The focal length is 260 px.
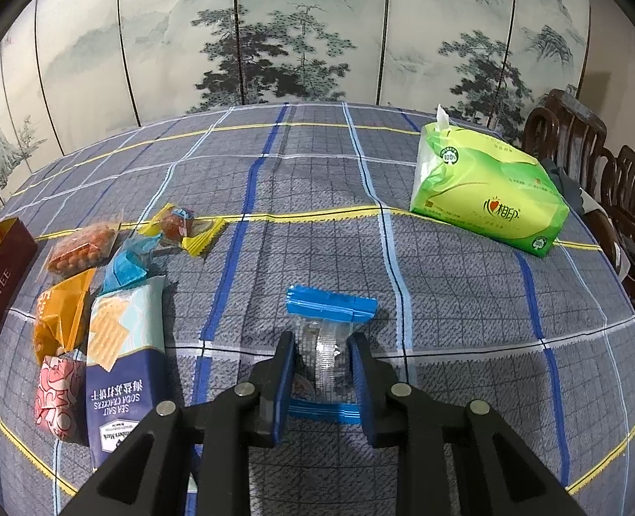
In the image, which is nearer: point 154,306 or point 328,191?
point 154,306

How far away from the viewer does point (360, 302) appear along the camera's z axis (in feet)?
0.392

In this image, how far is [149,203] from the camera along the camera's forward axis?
8.50 inches

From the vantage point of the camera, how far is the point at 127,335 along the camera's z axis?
4.32 inches

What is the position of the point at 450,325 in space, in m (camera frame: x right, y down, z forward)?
(0.076, 0.038, 0.132)

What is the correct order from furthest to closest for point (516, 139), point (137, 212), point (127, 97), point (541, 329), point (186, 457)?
1. point (516, 139)
2. point (127, 97)
3. point (137, 212)
4. point (541, 329)
5. point (186, 457)

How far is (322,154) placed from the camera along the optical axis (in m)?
0.270

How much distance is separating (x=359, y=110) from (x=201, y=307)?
1.342 ft

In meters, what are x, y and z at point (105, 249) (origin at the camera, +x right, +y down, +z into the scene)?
(-0.168, -0.009, 0.158)

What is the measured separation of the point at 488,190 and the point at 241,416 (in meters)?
0.200

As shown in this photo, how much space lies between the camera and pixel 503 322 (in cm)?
13.2

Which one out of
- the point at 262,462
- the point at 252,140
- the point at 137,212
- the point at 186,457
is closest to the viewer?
the point at 186,457

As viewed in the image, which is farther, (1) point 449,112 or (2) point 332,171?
(1) point 449,112

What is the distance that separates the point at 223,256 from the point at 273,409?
12.2 cm

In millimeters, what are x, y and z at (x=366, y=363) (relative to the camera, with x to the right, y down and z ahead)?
(18, 38, 89)

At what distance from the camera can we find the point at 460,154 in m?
0.167

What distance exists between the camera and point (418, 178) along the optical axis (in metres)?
0.190

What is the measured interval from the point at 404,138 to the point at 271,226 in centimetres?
24.6

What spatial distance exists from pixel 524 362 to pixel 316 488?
0.137 metres

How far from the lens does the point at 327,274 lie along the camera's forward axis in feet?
0.518

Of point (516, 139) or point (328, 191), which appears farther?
point (516, 139)

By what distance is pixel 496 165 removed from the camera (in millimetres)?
158

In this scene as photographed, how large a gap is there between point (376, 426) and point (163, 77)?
3.724 feet
